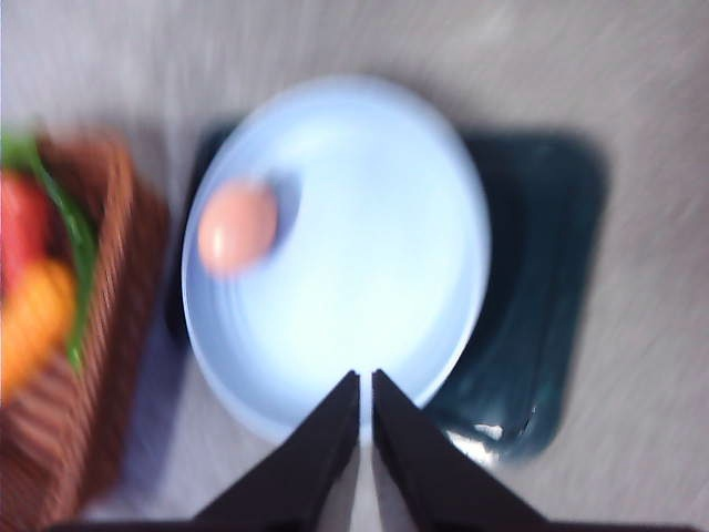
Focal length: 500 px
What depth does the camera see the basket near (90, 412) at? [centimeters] 31.1 centimeters
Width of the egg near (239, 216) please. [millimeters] 45 millimeters
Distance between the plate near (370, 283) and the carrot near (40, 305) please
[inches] 9.8 inches
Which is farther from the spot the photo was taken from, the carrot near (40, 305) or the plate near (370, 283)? The carrot
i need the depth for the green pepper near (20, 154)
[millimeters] 366 millimeters
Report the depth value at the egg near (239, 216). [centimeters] 29.0 centimeters
